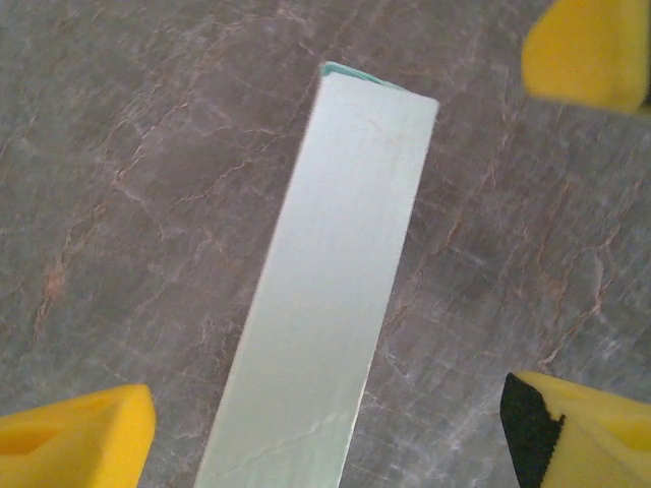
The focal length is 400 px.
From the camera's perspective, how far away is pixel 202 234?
0.739ft

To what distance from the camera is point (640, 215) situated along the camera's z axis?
0.249 m

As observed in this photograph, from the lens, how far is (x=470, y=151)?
0.246m

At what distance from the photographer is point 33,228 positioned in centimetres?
21.8

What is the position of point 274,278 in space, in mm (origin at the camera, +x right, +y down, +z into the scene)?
(-14, 10, 122)

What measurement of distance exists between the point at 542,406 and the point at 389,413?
0.516ft

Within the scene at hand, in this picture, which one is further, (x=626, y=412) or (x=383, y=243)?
(x=383, y=243)

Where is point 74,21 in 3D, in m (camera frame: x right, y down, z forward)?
(-0.147, -0.134, 0.237)

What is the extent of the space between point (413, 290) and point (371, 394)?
0.206 feet

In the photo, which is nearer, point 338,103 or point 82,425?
point 82,425

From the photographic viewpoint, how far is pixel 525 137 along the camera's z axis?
9.84 inches

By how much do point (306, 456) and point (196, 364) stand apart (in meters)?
0.118

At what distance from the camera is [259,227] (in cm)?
22.9

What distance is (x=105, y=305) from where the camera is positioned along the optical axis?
216 millimetres

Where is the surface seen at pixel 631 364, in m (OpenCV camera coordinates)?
(0.184, 0.071, 0.234)

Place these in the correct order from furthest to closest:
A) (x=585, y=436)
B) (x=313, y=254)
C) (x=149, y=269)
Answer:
(x=149, y=269), (x=313, y=254), (x=585, y=436)

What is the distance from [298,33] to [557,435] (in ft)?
0.818

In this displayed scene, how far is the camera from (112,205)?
0.224m

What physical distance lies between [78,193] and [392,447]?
0.734 ft

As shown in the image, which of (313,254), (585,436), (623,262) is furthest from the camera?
(623,262)

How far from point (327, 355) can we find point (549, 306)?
0.582 feet

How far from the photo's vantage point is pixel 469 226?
23.9 cm

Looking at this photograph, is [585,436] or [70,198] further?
[70,198]
